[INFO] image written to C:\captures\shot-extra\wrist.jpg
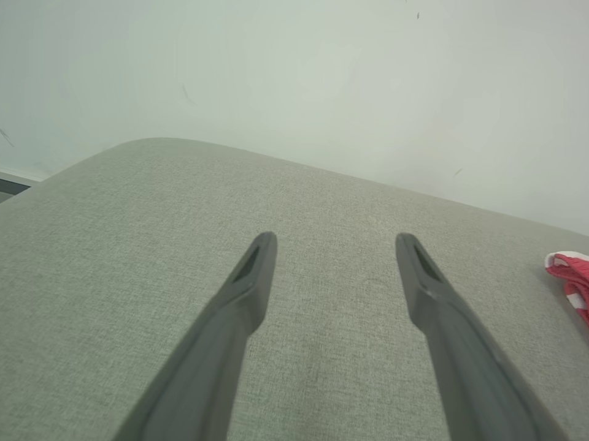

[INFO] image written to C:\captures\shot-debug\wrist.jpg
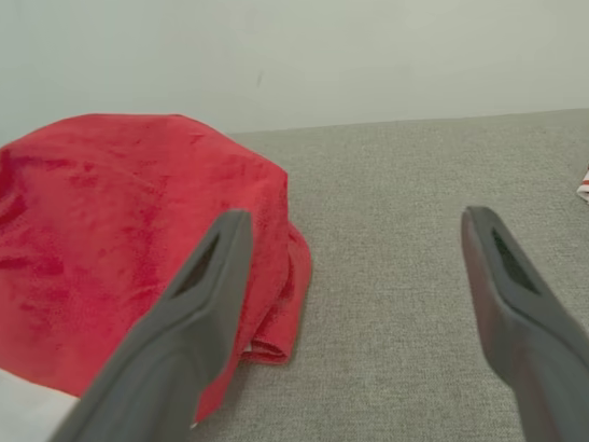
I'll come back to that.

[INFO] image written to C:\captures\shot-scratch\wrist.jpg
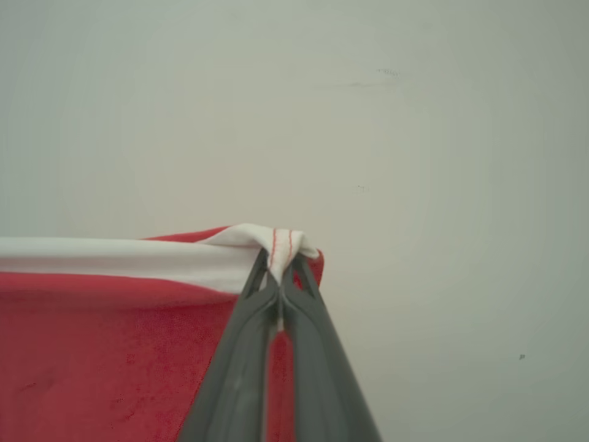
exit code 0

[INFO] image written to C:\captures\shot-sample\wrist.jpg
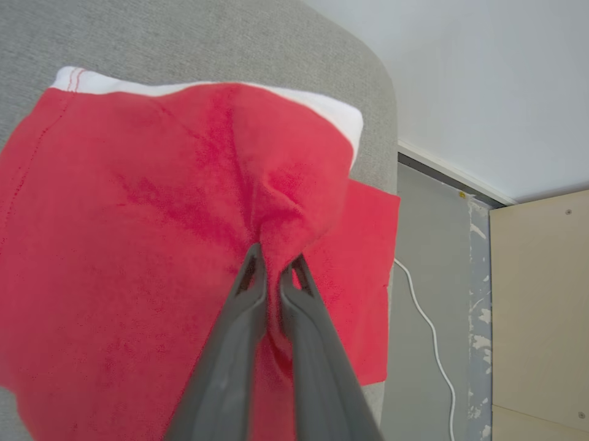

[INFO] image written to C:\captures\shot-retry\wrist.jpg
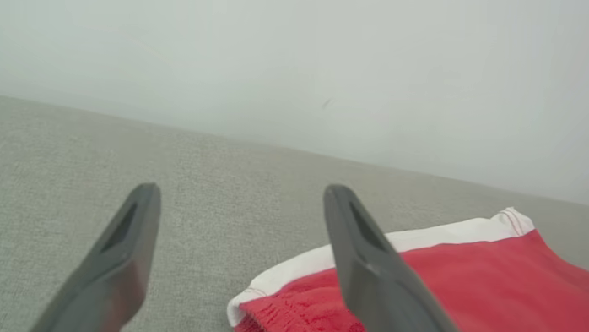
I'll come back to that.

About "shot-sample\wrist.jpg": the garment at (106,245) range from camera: 0.159 metres.
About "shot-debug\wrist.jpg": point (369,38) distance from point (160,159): 0.437 metres.
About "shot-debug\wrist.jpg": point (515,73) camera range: 0.614 metres.
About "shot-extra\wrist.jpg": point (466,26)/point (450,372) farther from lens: Point (466,26).
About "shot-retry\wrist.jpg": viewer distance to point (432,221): 0.392 metres.
